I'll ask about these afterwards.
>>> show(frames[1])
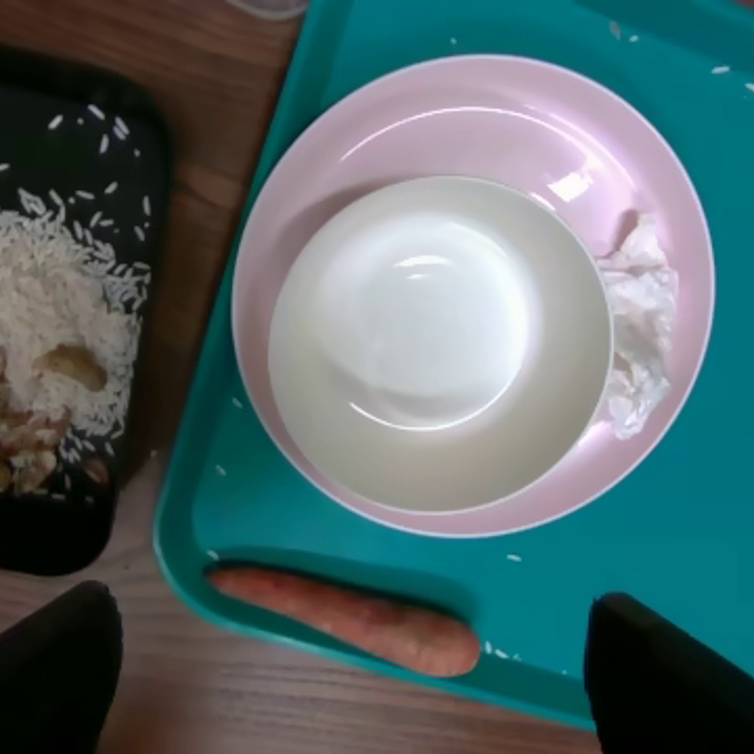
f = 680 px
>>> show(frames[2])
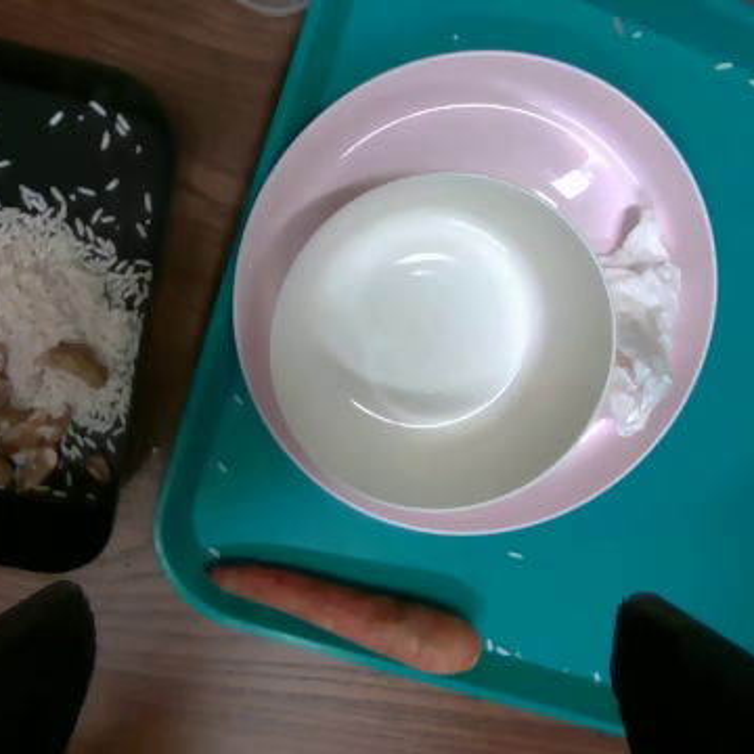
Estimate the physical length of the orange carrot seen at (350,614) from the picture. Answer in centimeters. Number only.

12.2

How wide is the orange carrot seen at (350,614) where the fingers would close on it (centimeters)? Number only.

2.2

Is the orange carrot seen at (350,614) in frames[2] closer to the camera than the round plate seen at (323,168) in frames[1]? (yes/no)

no

